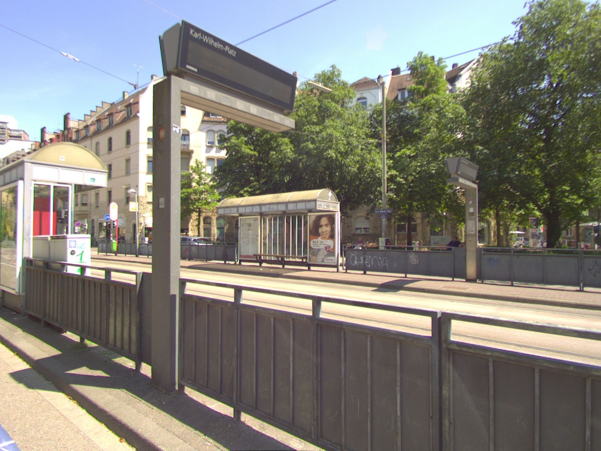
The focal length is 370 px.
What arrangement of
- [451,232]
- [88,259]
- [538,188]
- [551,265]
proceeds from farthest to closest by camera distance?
1. [451,232]
2. [538,188]
3. [551,265]
4. [88,259]

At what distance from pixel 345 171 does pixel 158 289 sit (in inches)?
622

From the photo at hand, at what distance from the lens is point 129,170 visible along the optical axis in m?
44.0

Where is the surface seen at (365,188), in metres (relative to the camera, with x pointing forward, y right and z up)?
(25.61, 4.33, 2.45)

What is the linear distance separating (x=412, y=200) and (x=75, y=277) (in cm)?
2559

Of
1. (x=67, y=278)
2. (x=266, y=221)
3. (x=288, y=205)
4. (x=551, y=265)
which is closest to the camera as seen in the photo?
(x=67, y=278)

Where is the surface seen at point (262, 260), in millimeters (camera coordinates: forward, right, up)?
(15838, -1640, -1455)

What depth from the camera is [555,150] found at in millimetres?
17140

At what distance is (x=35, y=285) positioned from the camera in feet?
18.1

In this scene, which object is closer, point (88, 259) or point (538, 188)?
point (88, 259)

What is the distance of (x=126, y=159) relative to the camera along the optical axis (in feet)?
146

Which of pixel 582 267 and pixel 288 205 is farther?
pixel 288 205

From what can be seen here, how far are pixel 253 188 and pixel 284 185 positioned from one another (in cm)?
360

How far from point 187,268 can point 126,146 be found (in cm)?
3536

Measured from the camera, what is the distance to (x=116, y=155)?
1821 inches

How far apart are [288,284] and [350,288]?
2.01m

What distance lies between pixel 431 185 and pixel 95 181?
21.6m

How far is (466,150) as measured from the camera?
20.6 m

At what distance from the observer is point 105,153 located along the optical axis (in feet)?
158

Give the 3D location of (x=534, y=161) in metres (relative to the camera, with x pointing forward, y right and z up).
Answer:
(20.90, 12.39, 3.31)

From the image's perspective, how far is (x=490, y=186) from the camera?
17237 millimetres

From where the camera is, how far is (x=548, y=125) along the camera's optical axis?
1788 cm
